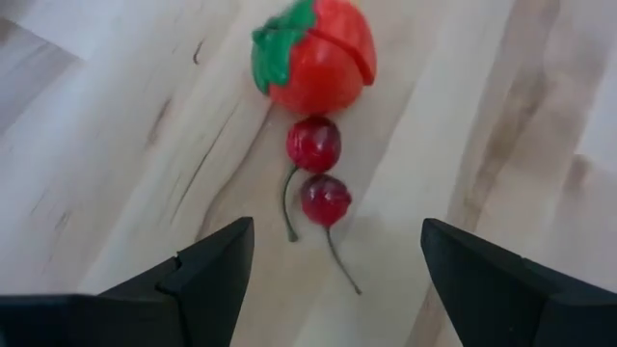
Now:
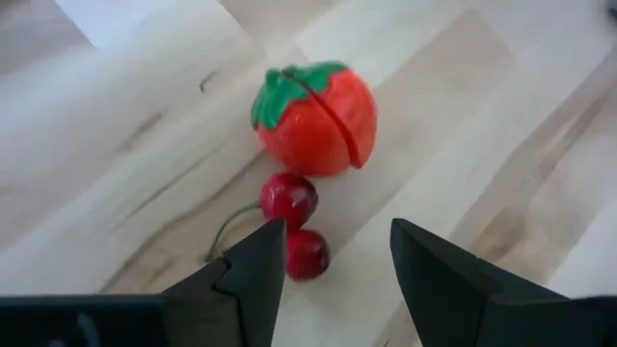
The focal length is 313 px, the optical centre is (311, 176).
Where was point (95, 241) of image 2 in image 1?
[161, 231]
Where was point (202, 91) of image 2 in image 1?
[197, 63]
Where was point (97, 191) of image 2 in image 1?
[143, 188]
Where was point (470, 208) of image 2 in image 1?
[488, 81]
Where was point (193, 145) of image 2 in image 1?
[209, 116]
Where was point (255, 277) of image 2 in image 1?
on the gripper
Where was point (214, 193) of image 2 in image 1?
[246, 152]
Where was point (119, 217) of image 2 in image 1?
[172, 204]
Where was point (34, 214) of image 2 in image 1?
[99, 227]
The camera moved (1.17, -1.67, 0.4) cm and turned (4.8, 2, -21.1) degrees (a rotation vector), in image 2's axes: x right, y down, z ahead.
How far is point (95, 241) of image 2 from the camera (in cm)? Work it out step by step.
In image 1: (161, 231)
Lens distortion: small
With the camera's turn undone = (161, 231) rotated by (-4.8, -2, 21.1) degrees = (131, 197)
Parallax in y = 197 - 241 = -44 px
Pixels from centre = 197 - 176 = 21 px
Depth = (focal length · move down - pixels from centre · move ahead) / parallax = (313 · (-1.67) - 21 · 0.4) / (-44) = (-522.71 - 8.4) / (-44) = -531.11 / (-44) = 12.1 cm
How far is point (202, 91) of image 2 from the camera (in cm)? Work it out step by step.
In image 1: (197, 63)
Lens distortion: small
With the camera's turn undone = (197, 63) rotated by (-4.8, -2, 21.1) degrees = (231, 56)
Parallax in y = 56 - 91 = -35 px
Pixels from centre = 56 - 176 = -120 px
Depth = (focal length · move down - pixels from centre · move ahead) / parallax = (313 · (-1.67) - (-120) · 0.4) / (-35) = (-522.71 - (-48)) / (-35) = -474.71 / (-35) = 13.6 cm
